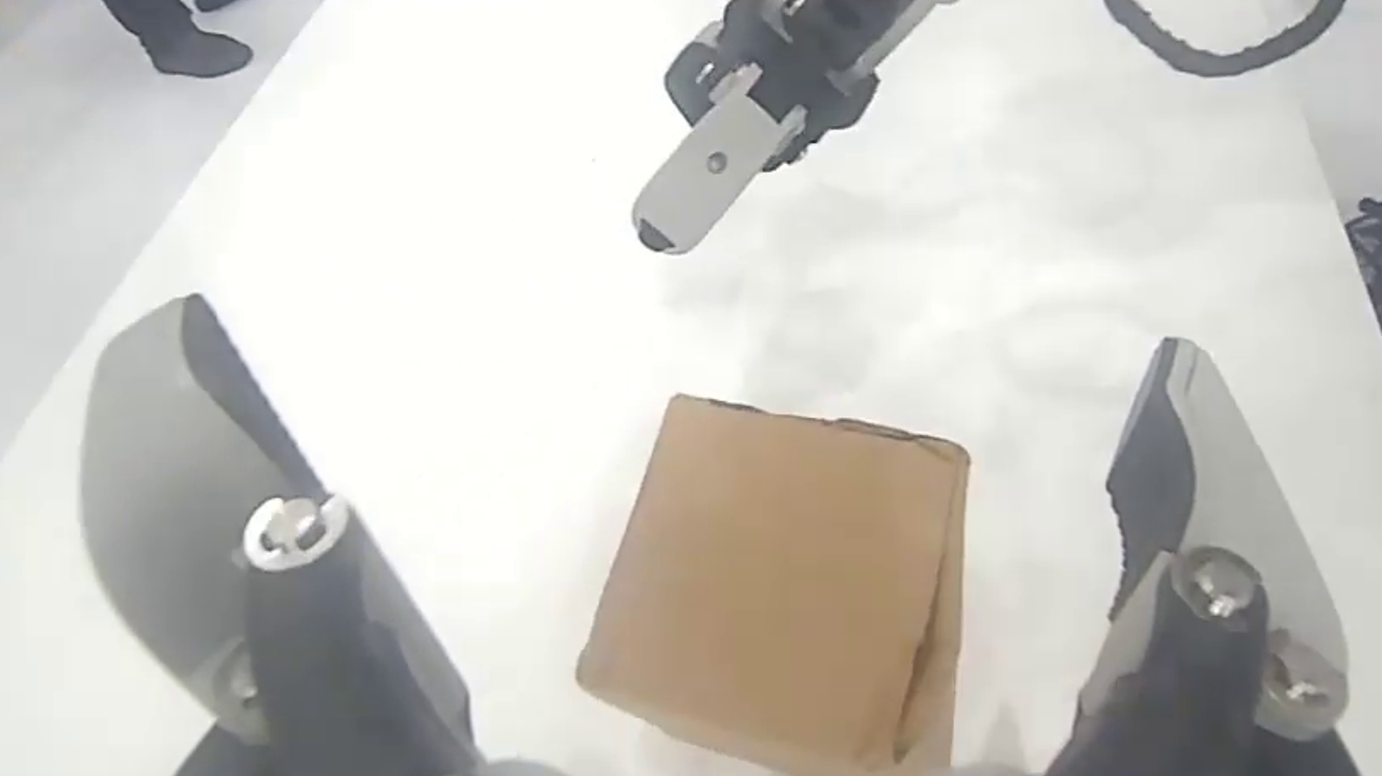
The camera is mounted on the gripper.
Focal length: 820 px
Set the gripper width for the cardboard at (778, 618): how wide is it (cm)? 8.5 cm
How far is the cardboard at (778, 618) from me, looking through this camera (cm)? 19.2 cm
